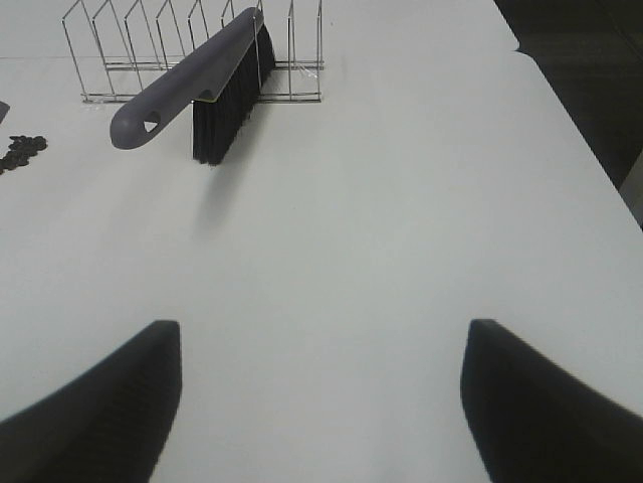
<question>Give the straight-line distance between the handle located at (204, 72) and the tool tip. A rough figure will do. Tell me briefly.</question>
<answer>The gap from the gripper tips to the handle located at (204, 72) is around 16 inches.</answer>
